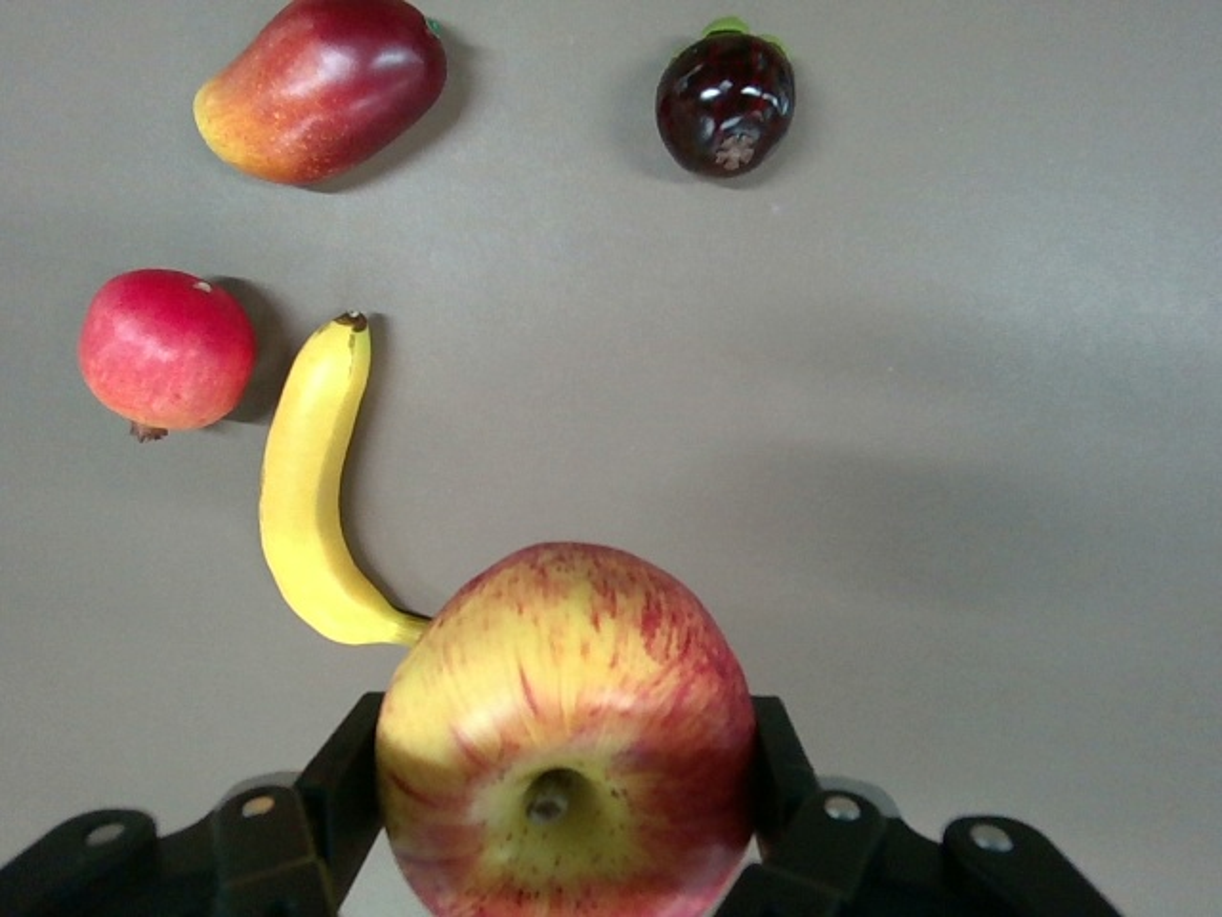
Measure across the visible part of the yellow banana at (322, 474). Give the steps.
Physical span: about 16.4 cm
Endpoints: (299, 353), (356, 643)
Span in pixels = sqrt((356 - 299)^2 + (643 - 353)^2) = 296 px
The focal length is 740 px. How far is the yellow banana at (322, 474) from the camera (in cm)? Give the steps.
Depth = focal length * physical span / span in pixels = 740 * 16.4 / 296 = 41.0 cm
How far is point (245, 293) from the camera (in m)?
0.40
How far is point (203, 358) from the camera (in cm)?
35.0
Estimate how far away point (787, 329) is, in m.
0.38
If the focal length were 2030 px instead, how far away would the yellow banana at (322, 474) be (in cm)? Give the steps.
Depth = focal length * physical span / span in pixels = 2030 * 16.4 / 296 = 112.5 cm
